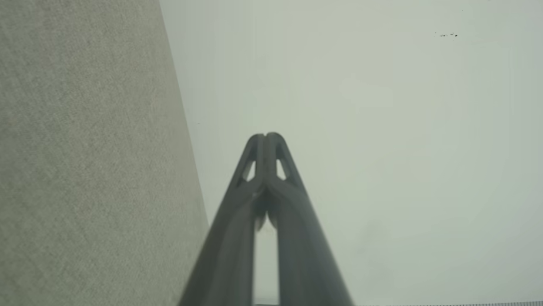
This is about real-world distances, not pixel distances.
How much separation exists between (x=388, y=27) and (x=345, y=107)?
200mm

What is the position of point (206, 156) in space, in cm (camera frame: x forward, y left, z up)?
(77.1, 17.0, -0.6)

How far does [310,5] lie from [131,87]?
1.314ft

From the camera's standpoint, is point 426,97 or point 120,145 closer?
point 120,145

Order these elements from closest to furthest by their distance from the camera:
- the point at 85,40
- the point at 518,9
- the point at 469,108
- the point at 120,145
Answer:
the point at 85,40
the point at 120,145
the point at 518,9
the point at 469,108

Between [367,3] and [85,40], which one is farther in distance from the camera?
[367,3]

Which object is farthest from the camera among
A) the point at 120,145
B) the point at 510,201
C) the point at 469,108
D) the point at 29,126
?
the point at 510,201

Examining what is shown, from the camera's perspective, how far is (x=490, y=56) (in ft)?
1.935

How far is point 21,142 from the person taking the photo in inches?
6.17

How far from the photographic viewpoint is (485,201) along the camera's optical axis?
2.606 feet

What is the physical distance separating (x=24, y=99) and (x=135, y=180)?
139 millimetres

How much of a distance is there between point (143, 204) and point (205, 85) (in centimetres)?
39.3

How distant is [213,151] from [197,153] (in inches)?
1.57

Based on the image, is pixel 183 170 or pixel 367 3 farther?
pixel 367 3

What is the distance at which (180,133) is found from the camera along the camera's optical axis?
424 mm

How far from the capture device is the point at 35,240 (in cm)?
17.1

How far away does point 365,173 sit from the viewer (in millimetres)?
814

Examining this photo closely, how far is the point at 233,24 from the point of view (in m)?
0.553

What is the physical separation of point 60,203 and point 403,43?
62.6cm

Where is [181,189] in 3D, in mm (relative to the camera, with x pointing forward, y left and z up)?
(425, 128, -51)

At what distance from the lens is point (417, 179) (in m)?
0.813

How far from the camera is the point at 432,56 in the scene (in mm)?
593

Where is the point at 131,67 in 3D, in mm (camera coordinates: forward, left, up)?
(272, 134, 82)
